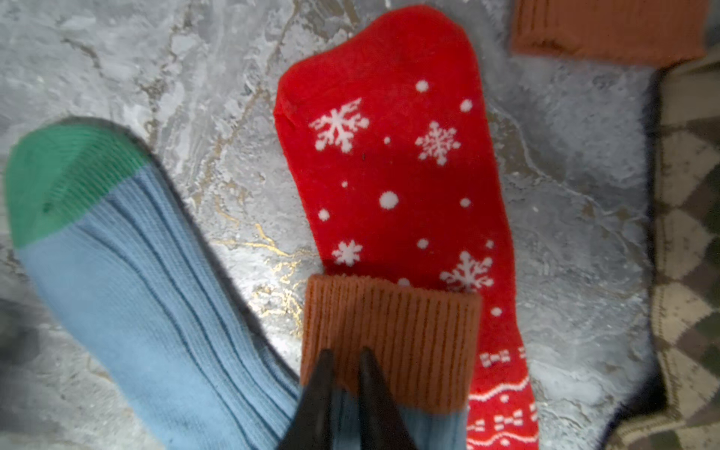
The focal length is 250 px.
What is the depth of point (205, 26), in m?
0.103
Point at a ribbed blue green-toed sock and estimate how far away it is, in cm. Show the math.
Position in the image: (128, 280)
Edge pixels: (77, 339), (205, 256)
Apparent size = √((205 − 77)² + (339 − 256)²) = 153 px
Actual size ≈ 7.5 cm
Distance from the camera = focal length × actual size ÷ apparent size = 250 × 7.5 ÷ 153 = 12.3 cm
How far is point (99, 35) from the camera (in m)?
0.104
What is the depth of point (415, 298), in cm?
9.1
